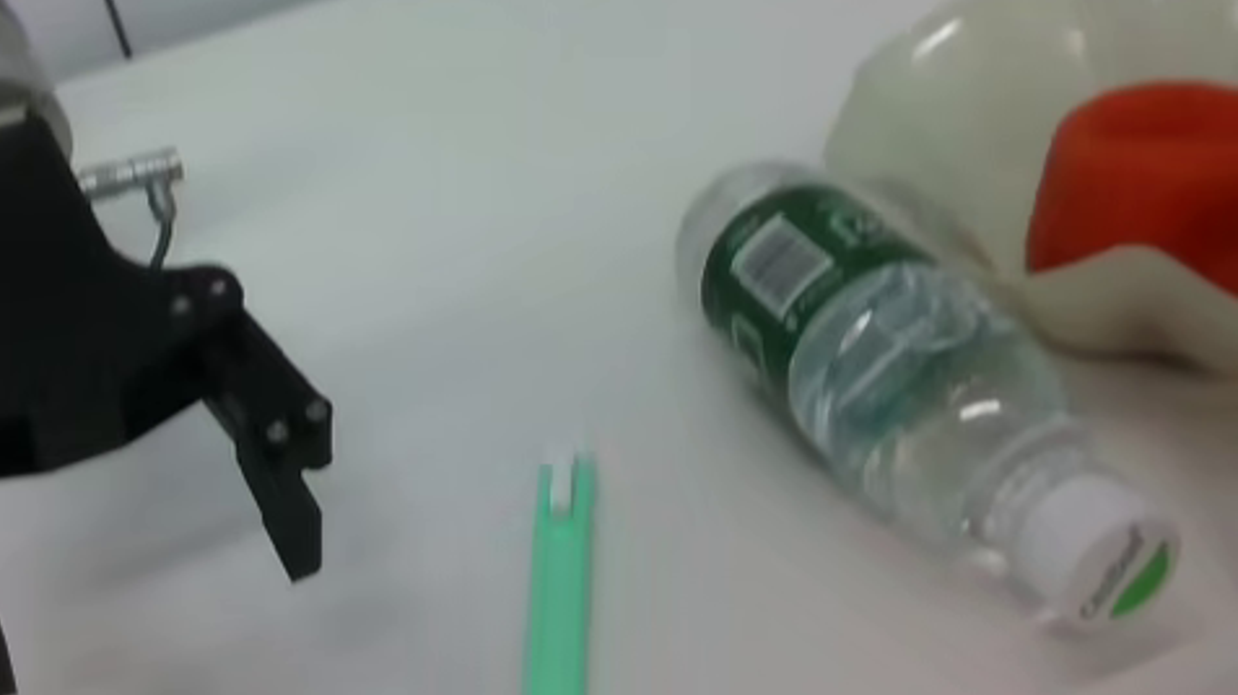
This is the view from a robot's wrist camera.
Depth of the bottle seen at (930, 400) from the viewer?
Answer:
0.391 metres
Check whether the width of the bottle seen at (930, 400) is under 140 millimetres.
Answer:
yep
